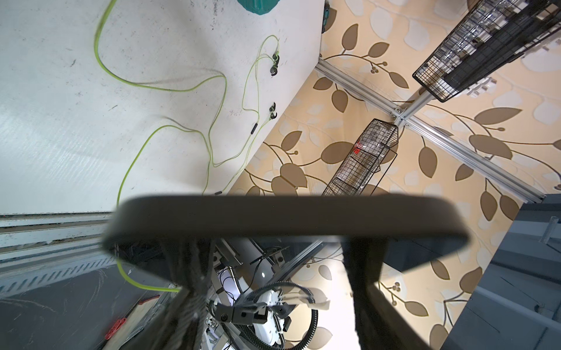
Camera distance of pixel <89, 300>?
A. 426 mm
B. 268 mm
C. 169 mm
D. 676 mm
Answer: A
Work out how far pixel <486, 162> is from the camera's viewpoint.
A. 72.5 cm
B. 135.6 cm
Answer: A
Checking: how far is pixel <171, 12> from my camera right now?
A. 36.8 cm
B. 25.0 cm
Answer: B
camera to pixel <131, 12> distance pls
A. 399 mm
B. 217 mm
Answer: B
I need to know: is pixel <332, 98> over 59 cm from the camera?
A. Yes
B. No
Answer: A
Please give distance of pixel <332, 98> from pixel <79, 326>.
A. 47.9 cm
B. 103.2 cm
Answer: B
